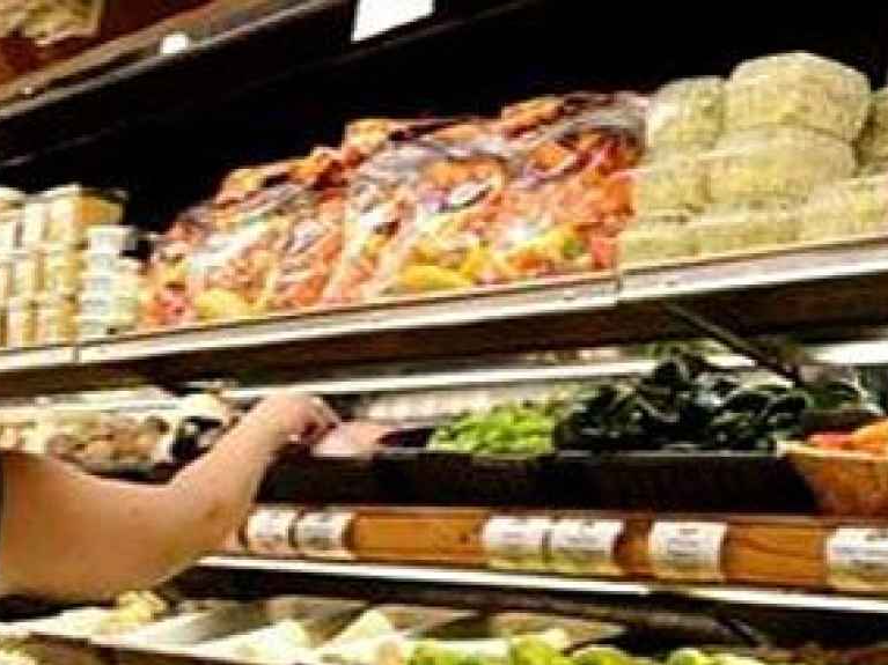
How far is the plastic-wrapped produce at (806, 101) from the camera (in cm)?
314.5
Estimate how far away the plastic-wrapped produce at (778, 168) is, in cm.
304.7
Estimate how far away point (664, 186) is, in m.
3.150
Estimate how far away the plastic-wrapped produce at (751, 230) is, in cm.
298.0
